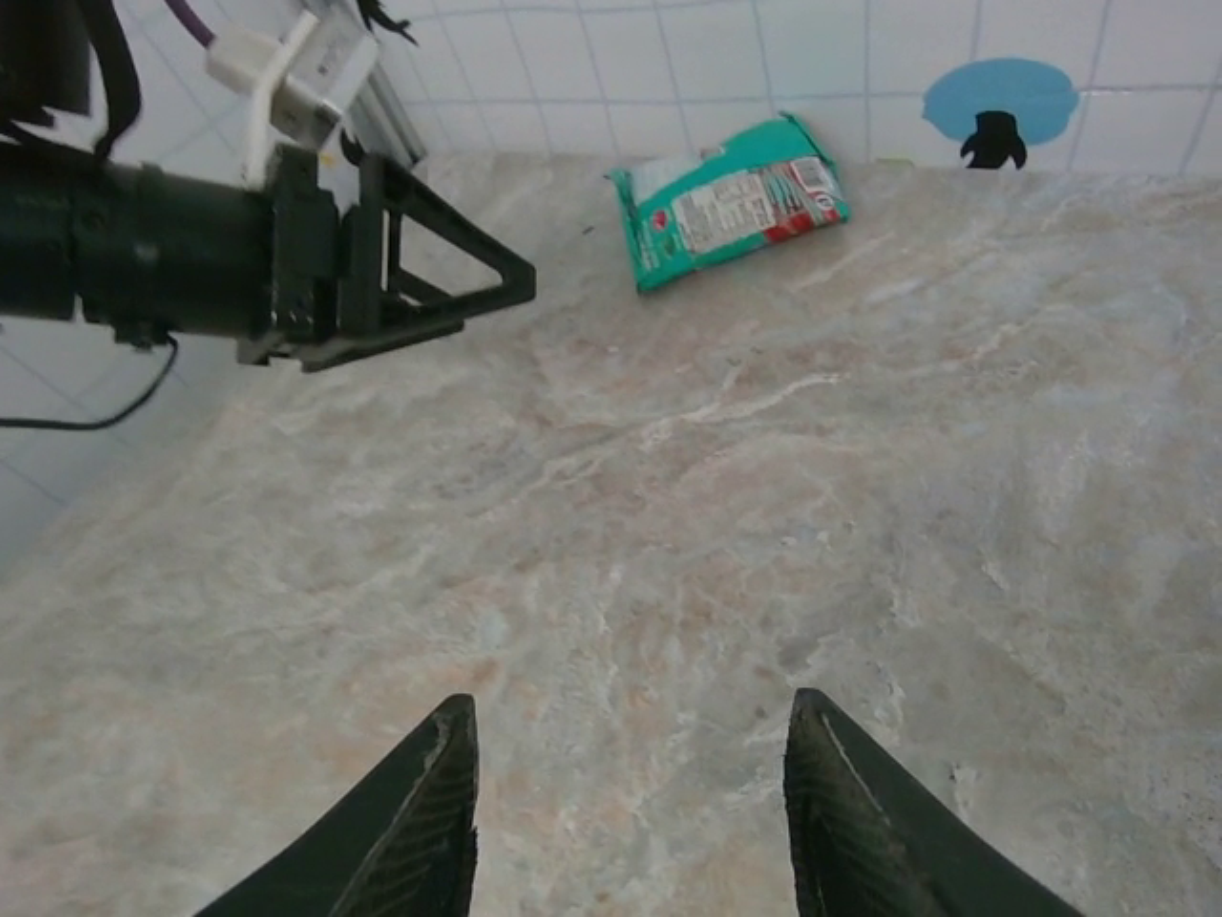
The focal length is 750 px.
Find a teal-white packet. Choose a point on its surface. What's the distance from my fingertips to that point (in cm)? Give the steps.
Where the fingertips would meet: pixel (634, 732), depth ≈ 9.5 cm
Teal-white packet: pixel (737, 197), depth ≈ 48.3 cm
Forward = object depth - fingertip depth = 48.3 - 9.5 = 38.8 cm
Right of the fingertips ≈ 7.5 cm
Down from the fingertips ≈ -20.4 cm
Straight-line distance = √(forward² + right² + down²) = √(38.8² + 7.5² + (-20.4)²) = 44.5 cm
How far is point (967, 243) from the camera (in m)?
0.44
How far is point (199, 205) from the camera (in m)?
0.26
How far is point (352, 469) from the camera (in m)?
0.48
